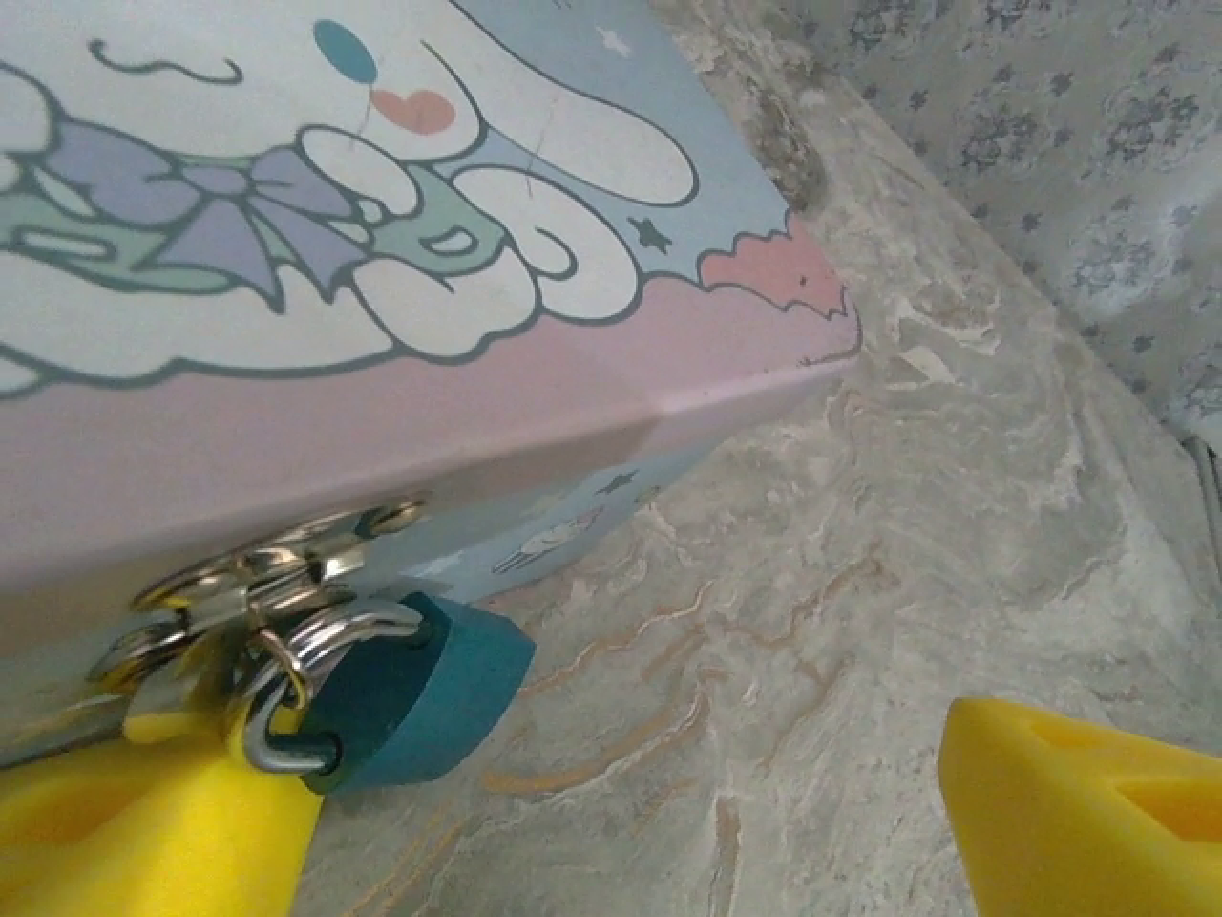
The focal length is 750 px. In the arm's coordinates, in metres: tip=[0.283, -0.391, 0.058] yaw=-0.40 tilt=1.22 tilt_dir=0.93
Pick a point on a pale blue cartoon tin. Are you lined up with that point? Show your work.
Pale blue cartoon tin: pixel (440, 287)
Where the gripper would land, going straight down: (495, 814)
Gap right in the image ~ -0.045 m
Gap up in the image ~ 0.018 m
Image right, in the arm's axes = (cos(yaw), sin(yaw)) = (cos(-0.40), sin(-0.40)) = (0.921, -0.389)
Image up, in the arm's axes = (-sin(yaw), cos(yaw)) = (0.389, 0.921)
Move = gap right * image right + gap up * image up = -0.045 * (0.921, -0.389) + 0.018 * (0.389, 0.921) = (-0.034, 0.034) m
New position = tip + move = (0.283, -0.391) + (-0.034, 0.034) = (0.249, -0.357) m
Distance to move = sqrt((-0.034)**2 + 0.034**2) = 0.048 m
Lined up (within 0.02 m)? 0.048 >= 0.02, so no
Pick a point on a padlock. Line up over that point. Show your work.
Padlock: pixel (411, 690)
Where the gripper would land, going straight down: (495, 814)
Gap right in the image ~ -0.028 m
Gap up in the image ~ 0.001 m
Image right, in the arm's axes = (cos(yaw), sin(yaw)) = (cos(-0.40), sin(-0.40)) = (0.921, -0.389)
Image up, in the arm's axes = (-sin(yaw), cos(yaw)) = (0.389, 0.921)
Move = gap right * image right + gap up * image up = -0.028 * (0.921, -0.389) + 0.001 * (0.389, 0.921) = (-0.025, 0.012) m
New position = tip + move = (0.283, -0.391) + (-0.025, 0.012) = (0.258, -0.379) m
Distance to move = sqrt((-0.025)**2 + 0.012**2) = 0.028 m
Lined up to begin with (within 0.02 m)? 0.028 >= 0.02, so no
